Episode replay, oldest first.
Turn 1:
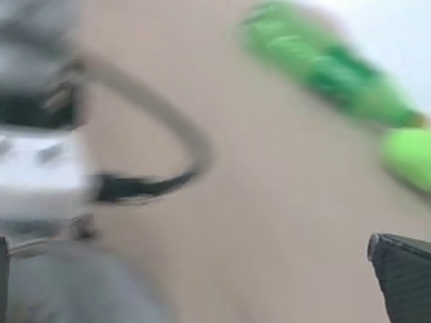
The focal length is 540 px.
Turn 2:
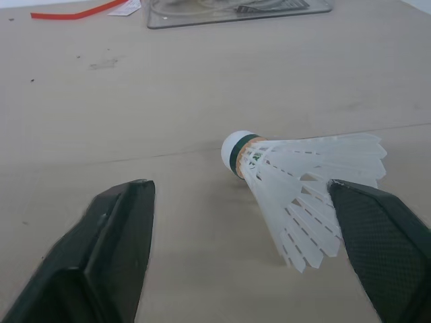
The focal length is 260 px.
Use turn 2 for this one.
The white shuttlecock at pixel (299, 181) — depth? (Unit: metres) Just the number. 0.124
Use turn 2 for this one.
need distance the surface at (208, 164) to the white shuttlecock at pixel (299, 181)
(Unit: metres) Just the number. 0.060
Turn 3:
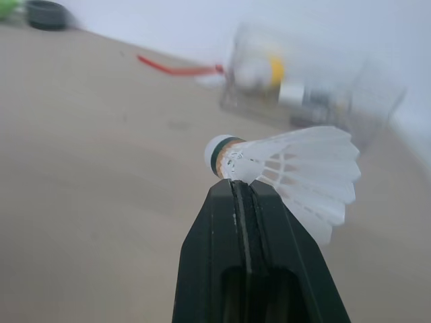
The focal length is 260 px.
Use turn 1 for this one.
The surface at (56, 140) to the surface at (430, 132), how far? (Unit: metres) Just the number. 0.508
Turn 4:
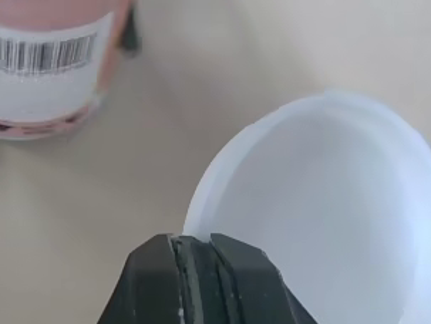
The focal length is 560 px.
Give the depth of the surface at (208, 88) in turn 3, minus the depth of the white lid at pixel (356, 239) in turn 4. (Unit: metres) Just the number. 0.318
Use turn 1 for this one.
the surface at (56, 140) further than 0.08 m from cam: Yes.
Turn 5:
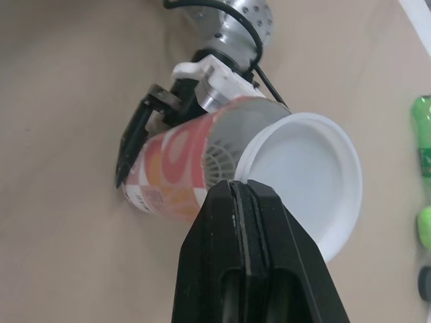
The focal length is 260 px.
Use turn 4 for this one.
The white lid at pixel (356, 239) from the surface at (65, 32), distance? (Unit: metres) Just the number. 0.087
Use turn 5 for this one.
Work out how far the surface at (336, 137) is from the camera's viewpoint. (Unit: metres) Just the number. 0.113
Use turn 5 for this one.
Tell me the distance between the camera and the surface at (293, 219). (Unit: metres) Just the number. 0.072
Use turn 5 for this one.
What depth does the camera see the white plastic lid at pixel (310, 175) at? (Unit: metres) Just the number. 0.119
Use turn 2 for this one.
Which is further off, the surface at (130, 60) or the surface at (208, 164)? surface at (130, 60)
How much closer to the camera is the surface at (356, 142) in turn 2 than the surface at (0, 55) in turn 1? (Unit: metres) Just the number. 0.106
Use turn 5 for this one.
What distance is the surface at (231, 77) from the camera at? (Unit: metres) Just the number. 0.173
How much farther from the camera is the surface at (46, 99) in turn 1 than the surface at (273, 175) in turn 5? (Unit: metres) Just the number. 0.134
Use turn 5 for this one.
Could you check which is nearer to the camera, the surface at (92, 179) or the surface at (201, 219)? surface at (201, 219)
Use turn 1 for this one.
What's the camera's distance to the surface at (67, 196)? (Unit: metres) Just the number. 0.193
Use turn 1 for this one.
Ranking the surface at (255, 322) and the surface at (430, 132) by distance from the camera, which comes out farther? surface at (430, 132)
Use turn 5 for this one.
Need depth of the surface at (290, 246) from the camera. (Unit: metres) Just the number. 0.062
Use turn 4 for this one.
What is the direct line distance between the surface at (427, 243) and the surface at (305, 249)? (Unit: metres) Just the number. 0.034
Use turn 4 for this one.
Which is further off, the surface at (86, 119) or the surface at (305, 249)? surface at (86, 119)
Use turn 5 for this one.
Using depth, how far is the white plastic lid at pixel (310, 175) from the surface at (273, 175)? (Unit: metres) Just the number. 0.018
